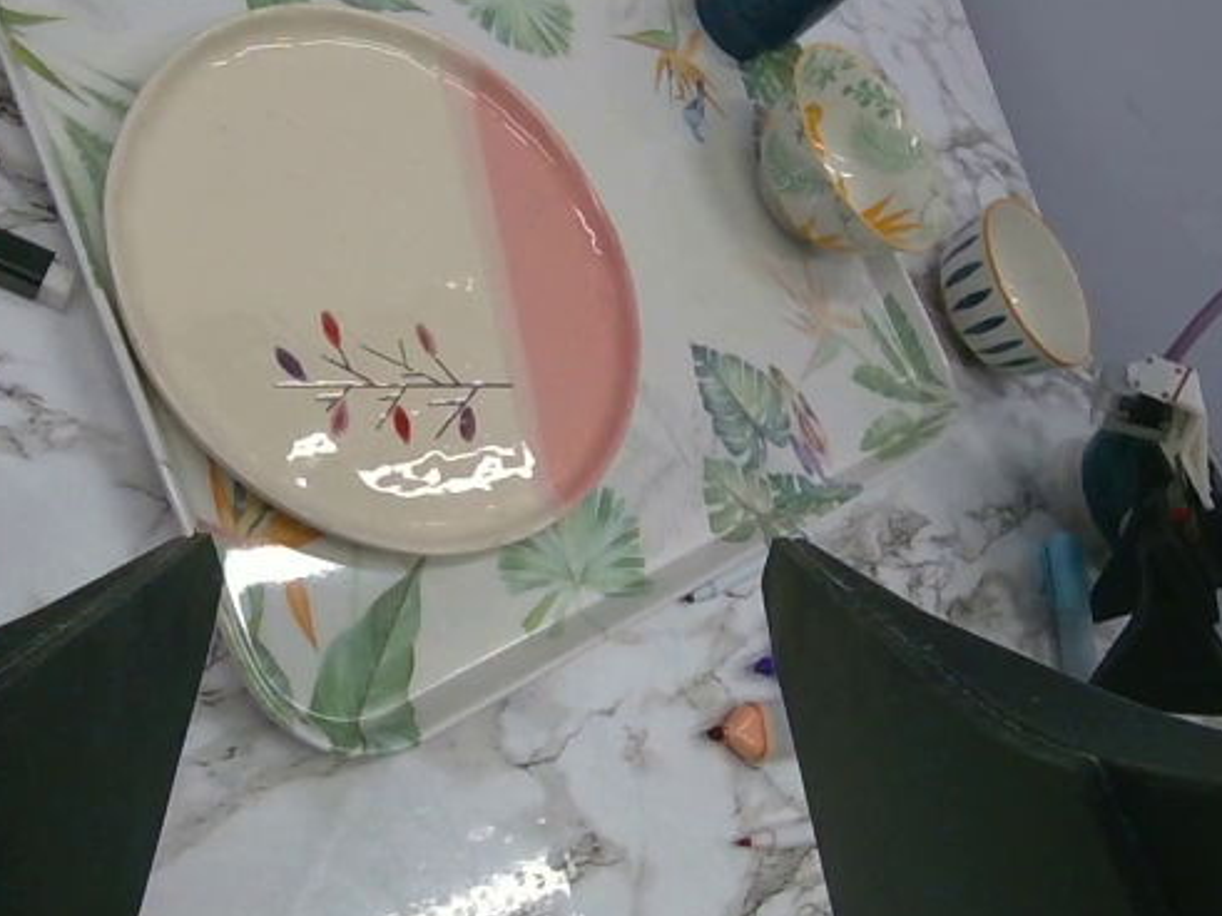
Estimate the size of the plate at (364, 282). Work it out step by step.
Physical size ≈ 20.4 cm
Opposite edges: (197, 38), (545, 524)
Size in the image = sqrt((545 - 197)^2 + (524 - 38)^2) = 598 px
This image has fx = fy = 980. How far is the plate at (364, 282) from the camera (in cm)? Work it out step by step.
Distance from the camera = focal length * physical size / size in the image = 980 * 20.4 / 598 = 33.4 cm
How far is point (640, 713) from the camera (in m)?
0.374
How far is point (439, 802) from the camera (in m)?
0.314
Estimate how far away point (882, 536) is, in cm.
50.2
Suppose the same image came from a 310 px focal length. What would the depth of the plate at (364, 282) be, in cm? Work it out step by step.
Distance from the camera = focal length * physical size / size in the image = 310 * 20.4 / 598 = 10.6 cm
